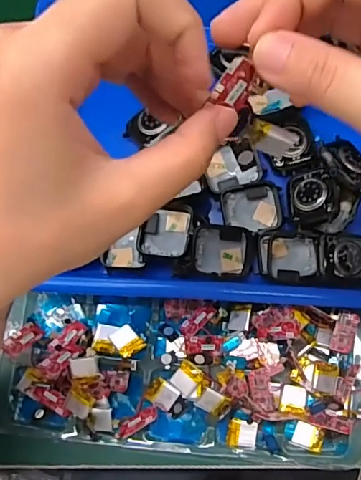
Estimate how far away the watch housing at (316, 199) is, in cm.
33.3
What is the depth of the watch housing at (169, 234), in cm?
33.0
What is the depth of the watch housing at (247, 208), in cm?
34.2
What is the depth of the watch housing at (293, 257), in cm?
32.8
